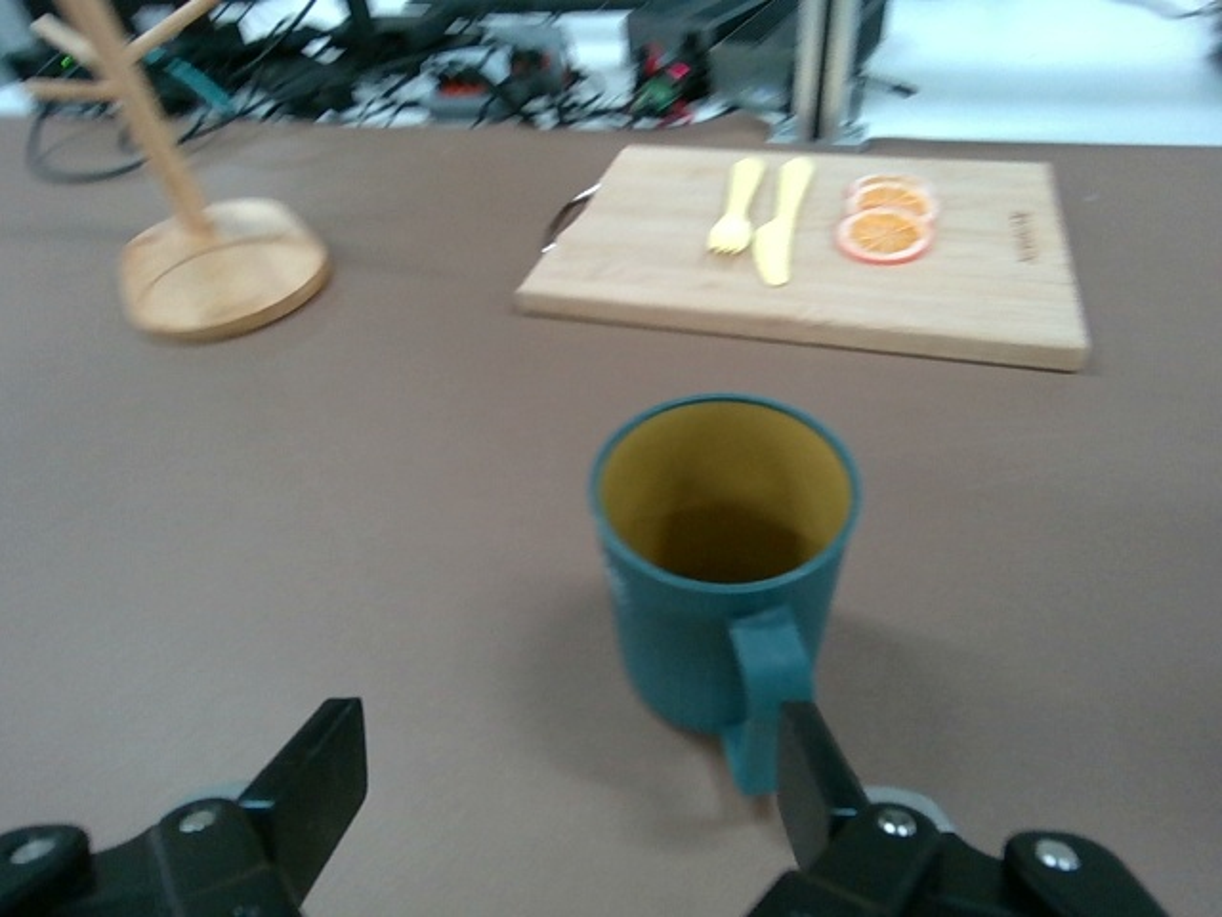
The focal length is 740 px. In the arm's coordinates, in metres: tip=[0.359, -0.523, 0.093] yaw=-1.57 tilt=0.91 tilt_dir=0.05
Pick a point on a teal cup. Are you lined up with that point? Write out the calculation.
Teal cup: at (722, 495)
Going straight down, the gripper lands at: (611, 898)
Error right in the picture ≈ 0.048 m
Error up in the picture ≈ 0.116 m
Picture right, in the arm's axes = (cos(yaw), sin(yaw)) = (cos(-1.57), sin(-1.57)) = (0.001, -1.000)
Picture up, in the arm's axes = (-sin(yaw), cos(yaw)) = (1.000, 0.001)
Move = error right × picture right + error up × picture up = 0.048 × (0.001, -1.000) + 0.116 × (1.000, 0.001) = (0.116, -0.048) m
Target = tip + move = (0.359, -0.523) + (0.116, -0.048) = (0.475, -0.571) m
Length of the move = √(0.116² + (-0.048)²) = 0.126 m
Lined up (within 0.02 m)? 0.126 ≥ 0.02, so no
